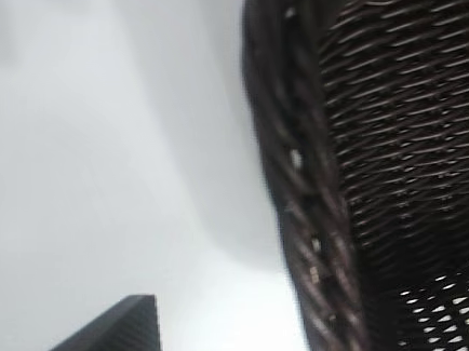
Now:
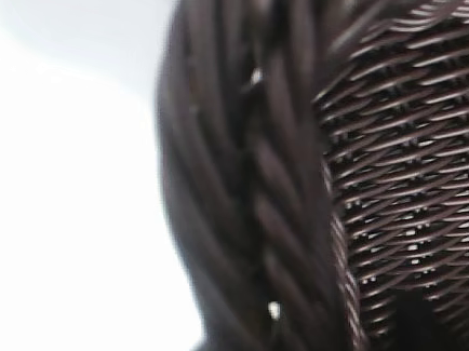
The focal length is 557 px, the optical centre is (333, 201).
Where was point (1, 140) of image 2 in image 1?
[66, 101]
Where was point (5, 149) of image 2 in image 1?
[69, 108]
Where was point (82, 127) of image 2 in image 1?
[128, 90]
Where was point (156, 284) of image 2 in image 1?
[187, 217]
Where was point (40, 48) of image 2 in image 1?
[95, 28]
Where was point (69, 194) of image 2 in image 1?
[118, 144]
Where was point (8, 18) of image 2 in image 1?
[71, 5]
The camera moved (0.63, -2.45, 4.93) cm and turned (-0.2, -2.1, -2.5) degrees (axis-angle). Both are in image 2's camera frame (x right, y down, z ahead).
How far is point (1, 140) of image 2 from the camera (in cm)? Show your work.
In image 1: (66, 101)
Lens distortion: small
With the camera's turn undone = (66, 101) rotated by (0.2, 2.1, 2.5) degrees = (95, 90)
Disparity in x = 95 - 1 = 94 px
Pixels from centre = 95 - 333 = -238 px
Depth = (focal length * move right - pixels from centre * move ahead) / disparity = (557 * 0.63 - (-238) * 4.93) / 94 = (350.91 - (-1173.34)) / 94 = 1524.25 / 94 = 16.2 cm
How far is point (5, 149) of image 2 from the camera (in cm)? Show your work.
In image 1: (69, 108)
Lens distortion: small
With the camera's turn undone = (69, 108) rotated by (0.2, 2.1, 2.5) degrees = (98, 97)
Disparity in x = 98 - 5 = 93 px
Pixels from centre = 98 - 333 = -235 px
Depth = (focal length * move right - pixels from centre * move ahead) / disparity = (557 * 0.63 - (-235) * 4.93) / 93 = (350.91 - (-1158.55)) / 93 = 1509.46 / 93 = 16.2 cm
